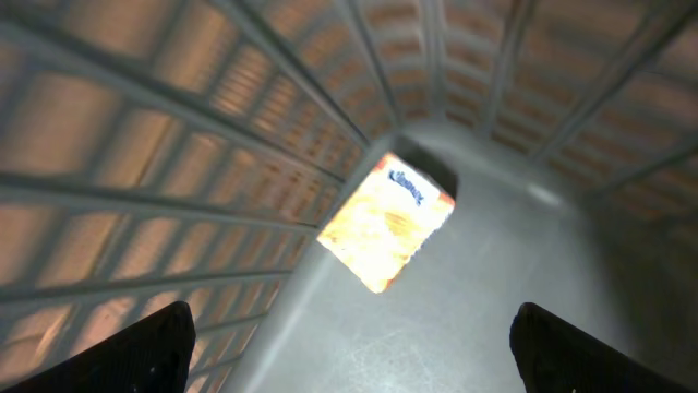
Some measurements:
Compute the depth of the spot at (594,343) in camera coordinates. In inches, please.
2.7 inches
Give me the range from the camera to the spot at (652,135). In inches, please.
5.1 inches
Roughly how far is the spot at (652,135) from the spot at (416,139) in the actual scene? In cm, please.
13.3 centimetres
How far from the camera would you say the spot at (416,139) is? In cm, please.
24.3 centimetres
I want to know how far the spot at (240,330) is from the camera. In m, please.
0.234 metres
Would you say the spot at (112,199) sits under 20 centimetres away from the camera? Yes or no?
yes
